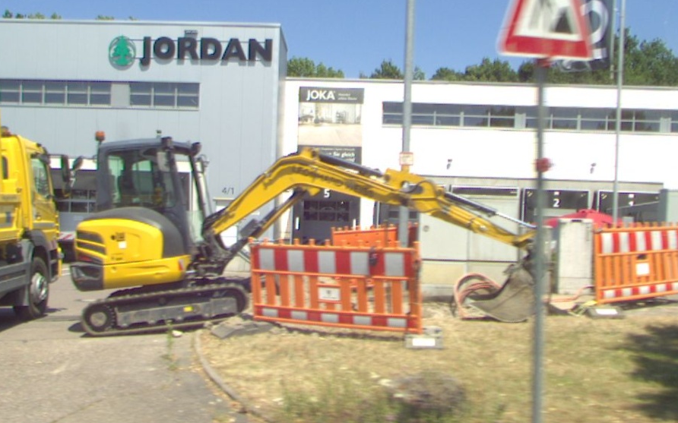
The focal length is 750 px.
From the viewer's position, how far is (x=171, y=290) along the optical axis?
9.75 metres

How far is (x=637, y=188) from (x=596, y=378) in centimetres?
3657

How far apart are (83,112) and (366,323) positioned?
30.5 meters

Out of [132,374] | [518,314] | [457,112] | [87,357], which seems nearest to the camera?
[132,374]

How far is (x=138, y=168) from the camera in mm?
9953

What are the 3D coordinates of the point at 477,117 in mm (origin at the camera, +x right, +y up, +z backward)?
(8421, 5555, -47004)

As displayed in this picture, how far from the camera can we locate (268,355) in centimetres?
775

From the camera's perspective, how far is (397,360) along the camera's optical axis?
7508 millimetres

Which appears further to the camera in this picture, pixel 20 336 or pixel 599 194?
pixel 599 194

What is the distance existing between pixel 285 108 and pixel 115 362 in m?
33.3

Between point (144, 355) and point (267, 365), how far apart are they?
1601mm

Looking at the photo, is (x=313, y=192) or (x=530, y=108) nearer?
(x=313, y=192)

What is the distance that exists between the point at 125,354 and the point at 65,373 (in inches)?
37.1

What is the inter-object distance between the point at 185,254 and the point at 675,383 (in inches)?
234

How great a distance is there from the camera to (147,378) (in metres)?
7.01

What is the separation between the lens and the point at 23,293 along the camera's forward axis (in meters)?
10.7

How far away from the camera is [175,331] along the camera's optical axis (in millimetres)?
9375

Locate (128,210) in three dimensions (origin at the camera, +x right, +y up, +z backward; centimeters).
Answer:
(-274, 1, -954)

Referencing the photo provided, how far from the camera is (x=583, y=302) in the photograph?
35.8 feet

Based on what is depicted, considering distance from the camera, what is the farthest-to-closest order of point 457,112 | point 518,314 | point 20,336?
point 457,112, point 20,336, point 518,314

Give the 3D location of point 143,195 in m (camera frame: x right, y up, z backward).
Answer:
(-2.70, 0.21, -10.09)

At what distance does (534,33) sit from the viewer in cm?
351

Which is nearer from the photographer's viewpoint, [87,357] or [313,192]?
[87,357]
